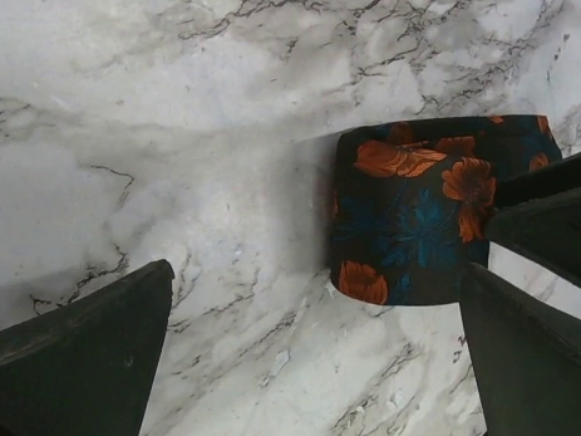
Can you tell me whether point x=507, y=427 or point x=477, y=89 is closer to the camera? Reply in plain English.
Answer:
Point x=507, y=427 is closest.
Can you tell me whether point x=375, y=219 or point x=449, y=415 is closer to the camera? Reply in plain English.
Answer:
Point x=375, y=219 is closest.
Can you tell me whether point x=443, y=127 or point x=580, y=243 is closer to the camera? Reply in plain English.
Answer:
Point x=580, y=243 is closest.
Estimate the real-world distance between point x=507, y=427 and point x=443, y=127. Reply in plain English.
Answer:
The distance is about 7.3 inches.
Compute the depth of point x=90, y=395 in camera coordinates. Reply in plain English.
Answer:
I'd say 4.1 inches.
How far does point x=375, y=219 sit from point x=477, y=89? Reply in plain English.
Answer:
5.6 inches
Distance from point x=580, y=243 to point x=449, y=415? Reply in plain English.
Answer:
Around 6.9 inches.
